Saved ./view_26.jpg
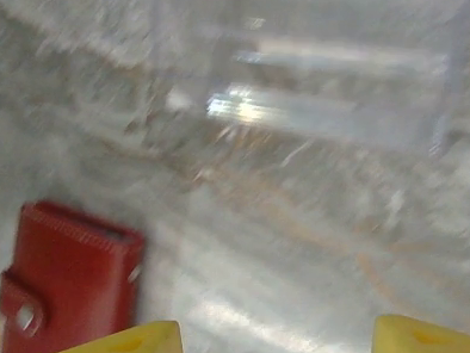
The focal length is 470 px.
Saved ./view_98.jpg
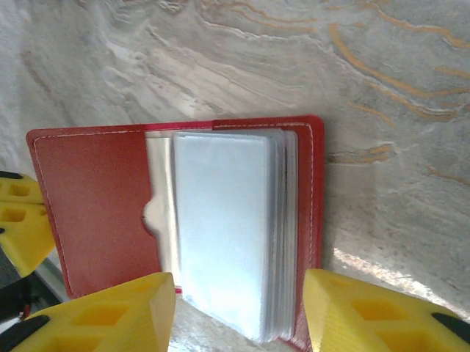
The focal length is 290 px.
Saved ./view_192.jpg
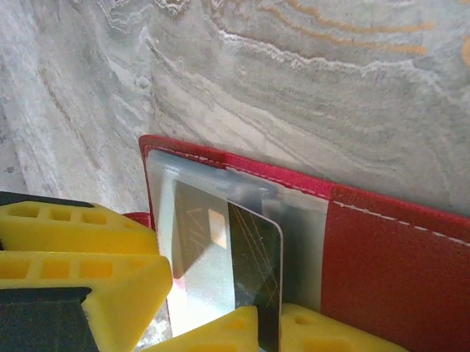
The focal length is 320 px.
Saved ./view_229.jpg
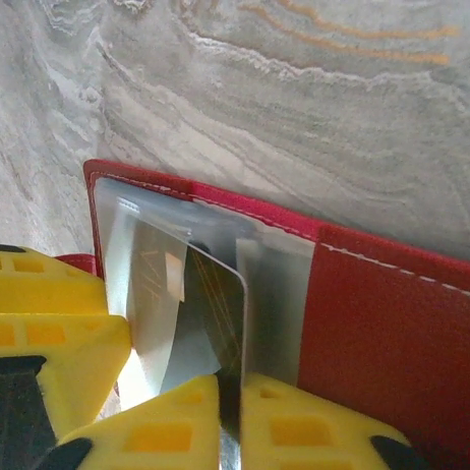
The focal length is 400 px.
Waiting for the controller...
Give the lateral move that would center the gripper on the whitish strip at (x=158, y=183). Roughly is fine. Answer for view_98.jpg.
Left 4 cm.
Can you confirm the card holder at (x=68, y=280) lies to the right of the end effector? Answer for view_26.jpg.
Nope.
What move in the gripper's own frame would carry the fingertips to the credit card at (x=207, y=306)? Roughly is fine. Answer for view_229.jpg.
Left 1 cm, up 2 cm, forward 1 cm.
